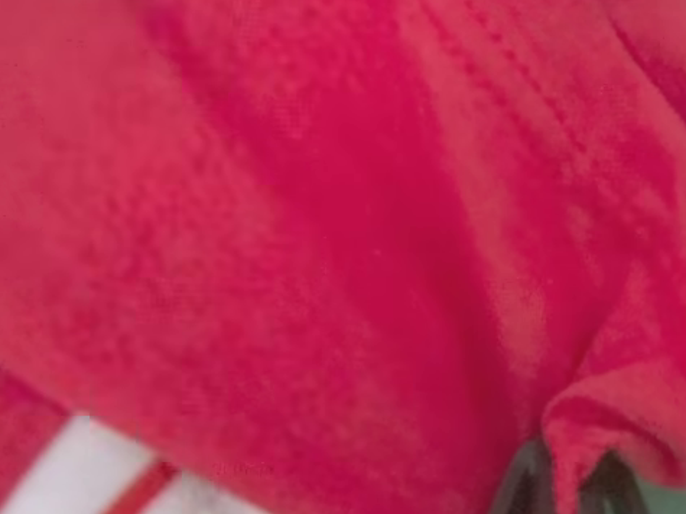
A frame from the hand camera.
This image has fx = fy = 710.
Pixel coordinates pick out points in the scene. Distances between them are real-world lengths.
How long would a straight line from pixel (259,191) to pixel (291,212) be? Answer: 0.6 centimetres
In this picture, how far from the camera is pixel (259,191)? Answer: 10.9 centimetres
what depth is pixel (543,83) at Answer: 9.4 centimetres
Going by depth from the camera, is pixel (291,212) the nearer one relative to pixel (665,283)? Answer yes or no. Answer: no
